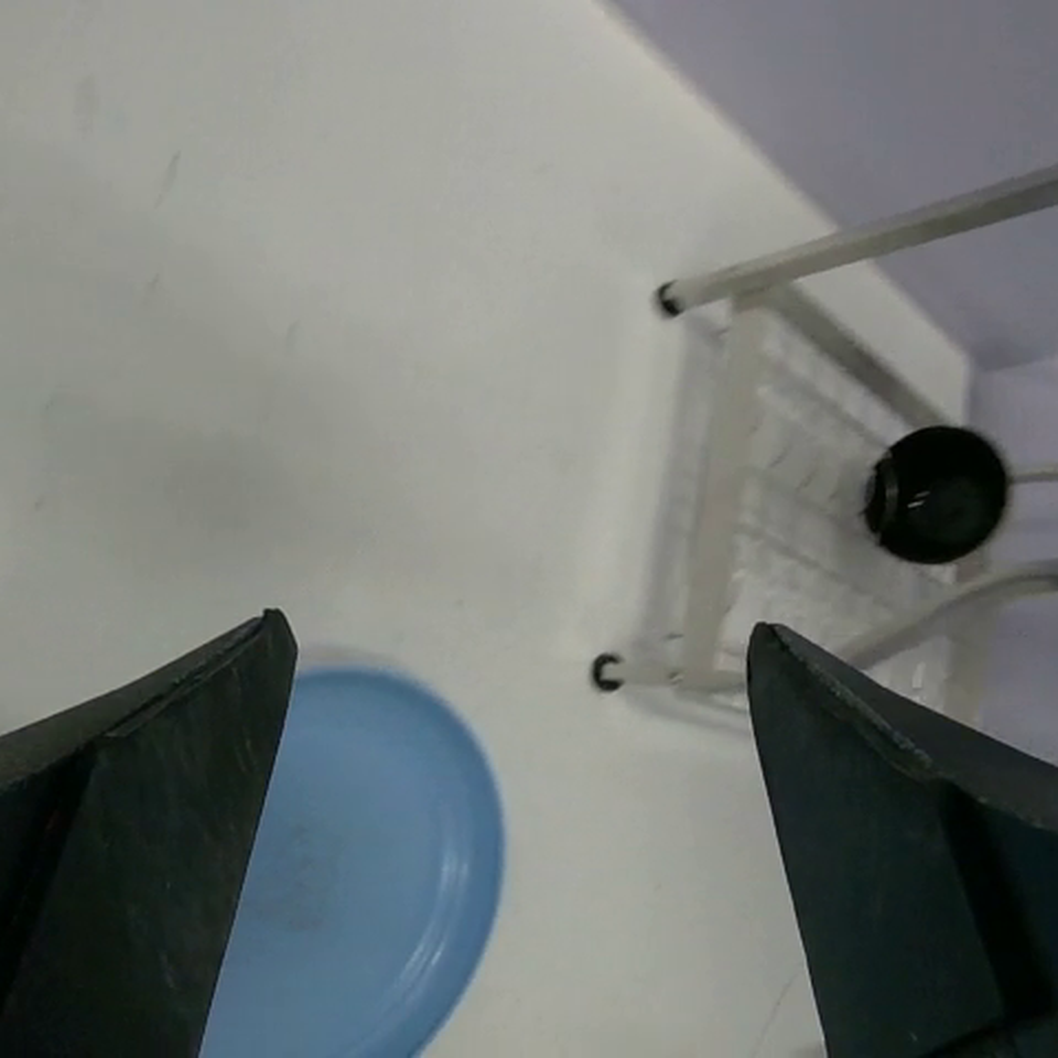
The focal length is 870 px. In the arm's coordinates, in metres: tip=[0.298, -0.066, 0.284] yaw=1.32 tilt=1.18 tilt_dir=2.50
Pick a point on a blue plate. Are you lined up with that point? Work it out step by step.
Blue plate: at (366, 909)
Going straight down, the gripper lands at: (83, 640)
Gap right in the image ≈ 0.137 m
Gap up in the image ≈ -0.127 m
Image right, in the arm's axes = (cos(yaw), sin(yaw)) = (cos(1.32), sin(1.32)) = (0.248, 0.969)
Image up, in the arm's axes = (-sin(yaw), cos(yaw)) = (-0.969, 0.248)
Move = gap right × image right + gap up × image up = 0.137 × (0.248, 0.969) + (-0.127) × (-0.969, 0.248) = (0.157, 0.101) m
Goal = tip + move = (0.298, -0.066) + (0.157, 0.101) = (0.455, 0.035) m
Distance to move = √(0.157² + 0.101²) = 0.187 m
Lined up (within 0.02 m)? 0.187 ≥ 0.02, so no
